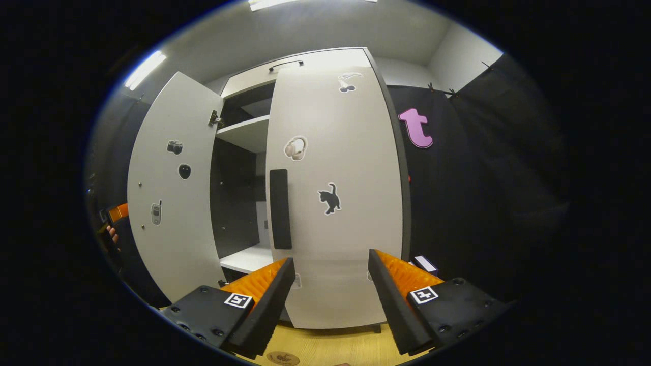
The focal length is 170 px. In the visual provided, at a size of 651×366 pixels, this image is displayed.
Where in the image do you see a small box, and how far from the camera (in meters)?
(424, 264), 0.437 meters

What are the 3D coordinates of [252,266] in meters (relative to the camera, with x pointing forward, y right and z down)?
(0.385, -0.216, 0.262)

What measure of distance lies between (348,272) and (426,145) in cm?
82.9

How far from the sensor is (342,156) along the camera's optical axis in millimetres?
285

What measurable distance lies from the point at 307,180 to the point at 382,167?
0.137m

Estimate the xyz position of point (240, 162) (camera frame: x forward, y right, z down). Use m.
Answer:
(0.556, -0.333, -0.105)

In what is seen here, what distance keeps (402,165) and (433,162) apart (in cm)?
63.5

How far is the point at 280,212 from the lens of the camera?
9.52 inches

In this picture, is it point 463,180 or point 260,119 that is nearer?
point 260,119

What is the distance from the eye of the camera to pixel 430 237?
0.698m

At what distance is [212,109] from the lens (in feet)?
1.168

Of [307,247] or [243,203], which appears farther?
[243,203]

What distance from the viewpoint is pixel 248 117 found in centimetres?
56.5

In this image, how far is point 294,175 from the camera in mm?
290

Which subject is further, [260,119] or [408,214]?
[260,119]

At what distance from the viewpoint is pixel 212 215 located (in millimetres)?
396

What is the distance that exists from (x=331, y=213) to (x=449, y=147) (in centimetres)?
89.0

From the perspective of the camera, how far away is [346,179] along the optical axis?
11.02 inches
